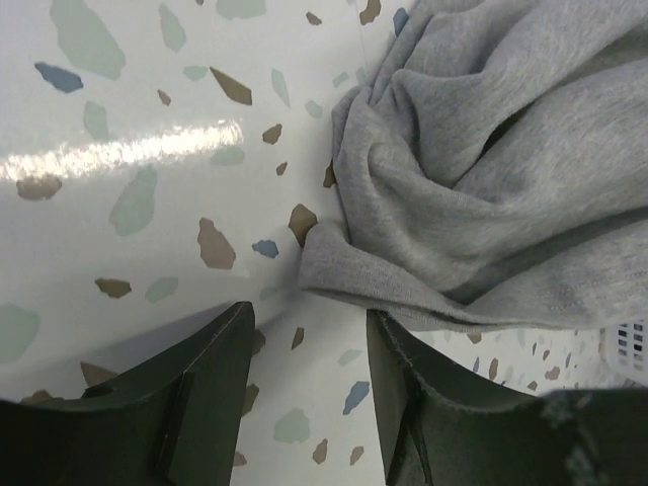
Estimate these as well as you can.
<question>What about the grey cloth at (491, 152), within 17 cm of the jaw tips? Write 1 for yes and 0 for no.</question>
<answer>1</answer>
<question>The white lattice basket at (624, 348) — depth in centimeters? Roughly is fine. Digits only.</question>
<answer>40</answer>
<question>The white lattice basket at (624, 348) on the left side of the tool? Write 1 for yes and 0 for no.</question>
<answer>0</answer>
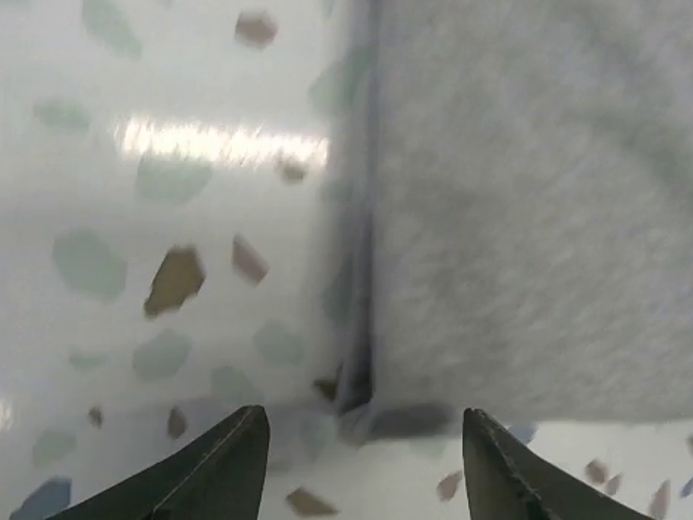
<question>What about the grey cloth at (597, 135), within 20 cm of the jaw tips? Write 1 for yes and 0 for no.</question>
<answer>1</answer>
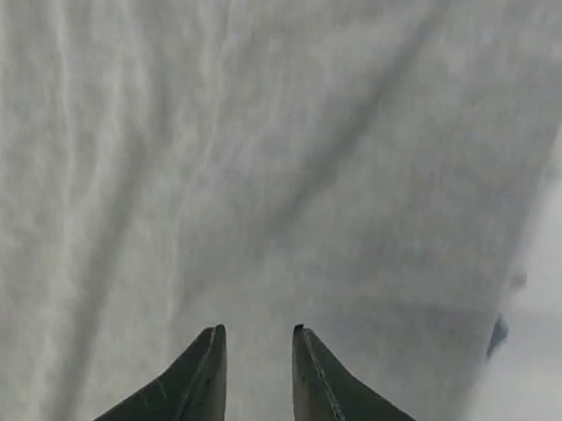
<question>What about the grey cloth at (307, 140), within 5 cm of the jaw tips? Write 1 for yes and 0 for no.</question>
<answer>0</answer>
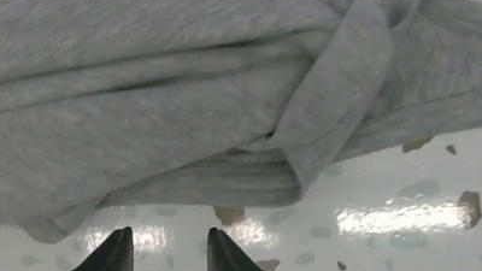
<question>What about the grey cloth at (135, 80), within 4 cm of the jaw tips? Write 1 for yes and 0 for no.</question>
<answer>0</answer>
